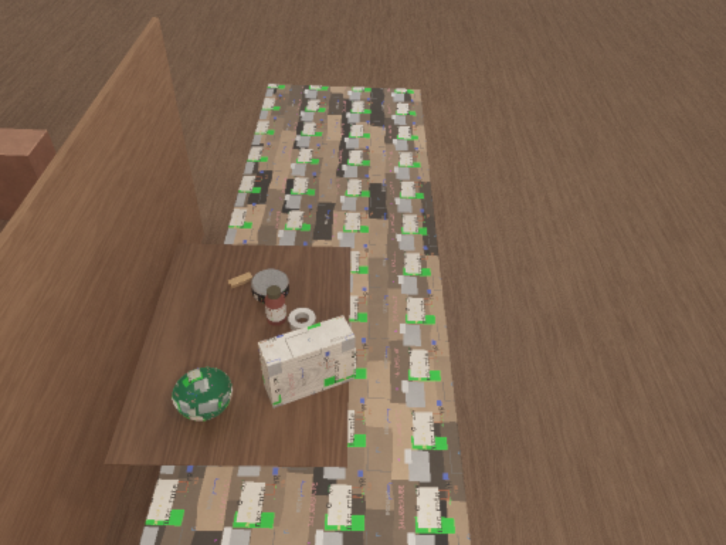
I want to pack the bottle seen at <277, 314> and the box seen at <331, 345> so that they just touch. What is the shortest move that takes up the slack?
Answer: 135 millimeters
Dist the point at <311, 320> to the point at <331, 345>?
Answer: 204 millimeters
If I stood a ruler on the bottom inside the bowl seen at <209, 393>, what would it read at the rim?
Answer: 46 millimeters
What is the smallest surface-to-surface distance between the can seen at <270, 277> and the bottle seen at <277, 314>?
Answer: 21 millimeters
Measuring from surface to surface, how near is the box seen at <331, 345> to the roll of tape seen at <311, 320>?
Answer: 93 millimeters
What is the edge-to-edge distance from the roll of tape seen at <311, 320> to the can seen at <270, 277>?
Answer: 52 millimeters
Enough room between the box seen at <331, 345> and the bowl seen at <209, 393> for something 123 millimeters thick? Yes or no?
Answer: no
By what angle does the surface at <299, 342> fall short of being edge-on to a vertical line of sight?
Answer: 90 degrees
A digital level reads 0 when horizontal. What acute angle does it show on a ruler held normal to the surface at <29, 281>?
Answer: 0 degrees
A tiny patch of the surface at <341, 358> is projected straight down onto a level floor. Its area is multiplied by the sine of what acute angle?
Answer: 0 degrees
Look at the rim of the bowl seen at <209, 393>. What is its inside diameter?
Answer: 108 millimeters
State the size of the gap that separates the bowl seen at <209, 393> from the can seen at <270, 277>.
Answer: 223 millimeters
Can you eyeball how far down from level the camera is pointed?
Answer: 45 degrees
